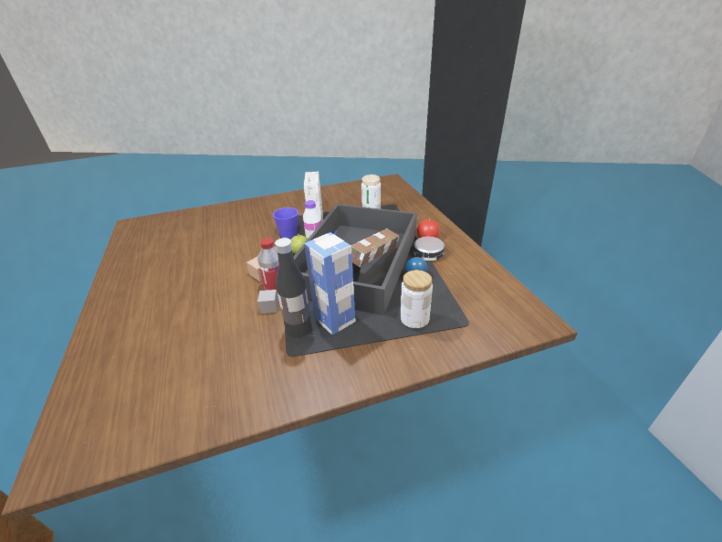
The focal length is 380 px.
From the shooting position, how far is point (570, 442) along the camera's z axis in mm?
1513

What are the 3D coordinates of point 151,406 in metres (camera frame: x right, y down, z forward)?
(-0.395, 0.255, 0.713)

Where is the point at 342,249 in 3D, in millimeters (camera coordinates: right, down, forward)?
(-36, -43, 743)

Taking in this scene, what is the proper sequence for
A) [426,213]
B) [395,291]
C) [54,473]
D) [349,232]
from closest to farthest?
[54,473] → [395,291] → [349,232] → [426,213]

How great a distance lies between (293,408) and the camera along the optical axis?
2.296 ft

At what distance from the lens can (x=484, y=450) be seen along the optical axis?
1.50 meters

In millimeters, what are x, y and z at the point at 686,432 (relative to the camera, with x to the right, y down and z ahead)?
(1200, 594, 1390)

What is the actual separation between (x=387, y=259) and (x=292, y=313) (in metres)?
0.37

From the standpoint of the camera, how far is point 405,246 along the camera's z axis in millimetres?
1034

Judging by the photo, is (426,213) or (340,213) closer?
(340,213)

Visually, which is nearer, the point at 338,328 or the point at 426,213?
the point at 338,328

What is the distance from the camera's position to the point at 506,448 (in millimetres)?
1504

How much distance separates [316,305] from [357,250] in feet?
0.55

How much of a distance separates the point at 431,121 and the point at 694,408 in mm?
2145

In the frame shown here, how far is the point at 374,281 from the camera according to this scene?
0.99 m

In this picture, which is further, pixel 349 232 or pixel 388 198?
pixel 388 198

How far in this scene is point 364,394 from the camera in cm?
71.9

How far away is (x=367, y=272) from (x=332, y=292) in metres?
0.26

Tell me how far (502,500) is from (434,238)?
3.265 ft

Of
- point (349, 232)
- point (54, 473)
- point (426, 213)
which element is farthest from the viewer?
point (426, 213)

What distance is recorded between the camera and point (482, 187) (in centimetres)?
226.0

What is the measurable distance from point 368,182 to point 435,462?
1096mm

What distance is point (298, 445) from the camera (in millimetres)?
1541
